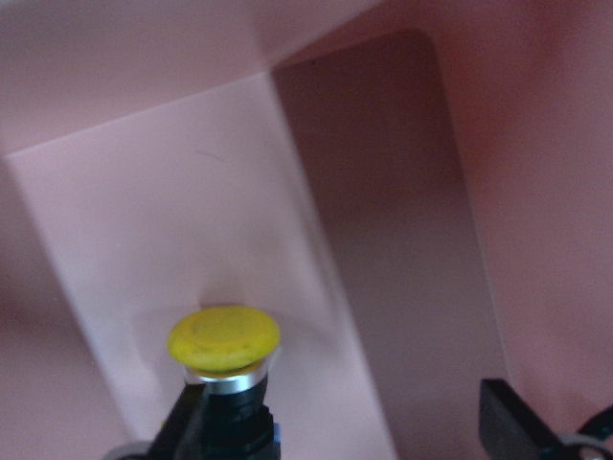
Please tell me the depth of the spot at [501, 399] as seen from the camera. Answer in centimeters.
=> 13.0 centimeters from the camera.
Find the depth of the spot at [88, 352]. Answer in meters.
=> That's 0.171 meters.
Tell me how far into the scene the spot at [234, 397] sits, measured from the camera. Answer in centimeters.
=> Maybe 14.8 centimeters.
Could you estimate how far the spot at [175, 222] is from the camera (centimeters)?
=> Estimated at 16.5 centimeters.
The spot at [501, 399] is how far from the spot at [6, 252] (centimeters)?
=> Roughly 17.4 centimeters.
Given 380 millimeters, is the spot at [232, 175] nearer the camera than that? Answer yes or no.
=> yes
